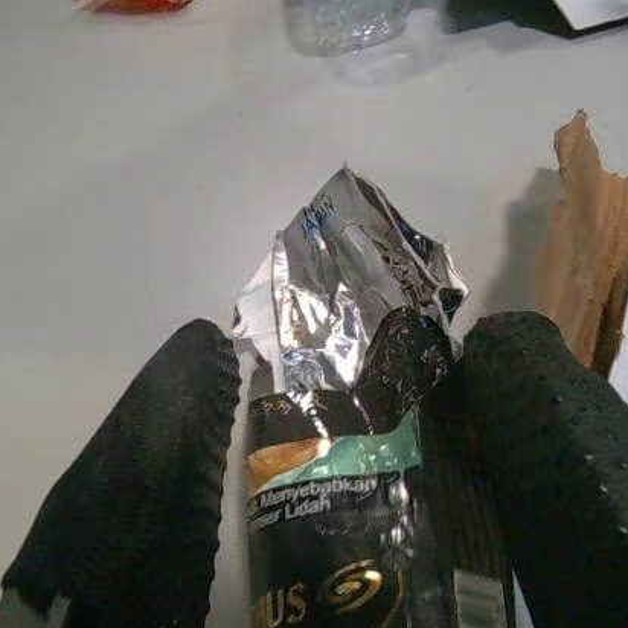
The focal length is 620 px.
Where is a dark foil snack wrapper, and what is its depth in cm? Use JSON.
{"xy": [380, 563], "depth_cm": 8.4}
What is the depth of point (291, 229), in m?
0.140
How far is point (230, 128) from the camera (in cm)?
28.2
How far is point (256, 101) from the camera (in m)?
0.293
